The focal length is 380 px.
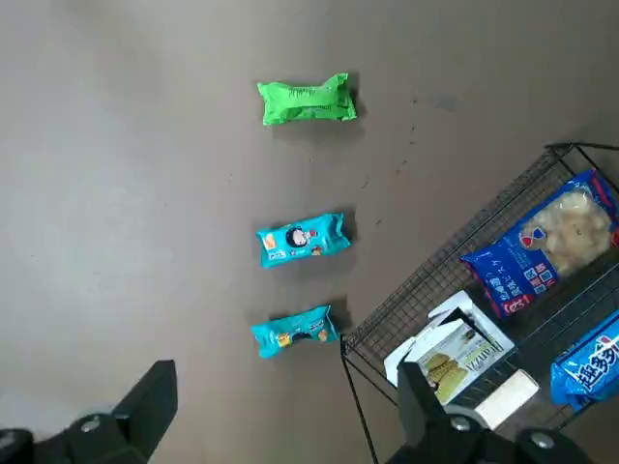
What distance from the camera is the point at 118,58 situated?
0.521 metres

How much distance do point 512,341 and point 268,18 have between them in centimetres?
54.2

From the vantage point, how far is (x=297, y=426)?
59.7cm

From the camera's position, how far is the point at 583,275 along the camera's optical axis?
20.35 inches

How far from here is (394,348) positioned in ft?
1.841

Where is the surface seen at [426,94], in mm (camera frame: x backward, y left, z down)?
(-500, -155, -187)

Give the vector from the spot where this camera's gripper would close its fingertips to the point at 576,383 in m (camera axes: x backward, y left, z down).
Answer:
(-0.188, -0.255, 0.084)

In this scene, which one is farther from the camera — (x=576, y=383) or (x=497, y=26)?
(x=497, y=26)

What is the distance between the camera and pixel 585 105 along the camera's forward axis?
48.9 centimetres

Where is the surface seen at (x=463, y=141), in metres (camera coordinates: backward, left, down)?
(-0.507, -0.208, -0.125)

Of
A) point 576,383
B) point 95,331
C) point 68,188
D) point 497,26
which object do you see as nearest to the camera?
point 576,383

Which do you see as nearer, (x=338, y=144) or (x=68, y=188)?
(x=338, y=144)

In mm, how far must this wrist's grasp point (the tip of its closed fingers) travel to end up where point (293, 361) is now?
447

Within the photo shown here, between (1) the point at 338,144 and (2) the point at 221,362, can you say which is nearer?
(1) the point at 338,144

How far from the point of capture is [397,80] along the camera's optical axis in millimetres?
500

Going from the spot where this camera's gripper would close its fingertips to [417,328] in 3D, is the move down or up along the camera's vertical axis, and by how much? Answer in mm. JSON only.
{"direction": "down", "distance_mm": 85}

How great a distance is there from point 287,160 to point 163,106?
19.2cm

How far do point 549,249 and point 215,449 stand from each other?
0.590 meters

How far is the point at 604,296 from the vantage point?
518mm

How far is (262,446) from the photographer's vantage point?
0.607 meters

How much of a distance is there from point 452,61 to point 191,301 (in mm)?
503

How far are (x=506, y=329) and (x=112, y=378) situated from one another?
2.024ft

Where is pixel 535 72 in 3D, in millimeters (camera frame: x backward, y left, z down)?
(-486, -294, -212)

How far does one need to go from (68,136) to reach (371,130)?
0.441 meters

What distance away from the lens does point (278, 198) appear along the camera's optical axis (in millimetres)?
539

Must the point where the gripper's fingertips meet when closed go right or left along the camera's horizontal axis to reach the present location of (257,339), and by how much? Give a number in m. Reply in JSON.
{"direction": "left", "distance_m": 0.068}

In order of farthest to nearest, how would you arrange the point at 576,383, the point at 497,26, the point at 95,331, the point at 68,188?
the point at 95,331 → the point at 68,188 → the point at 497,26 → the point at 576,383
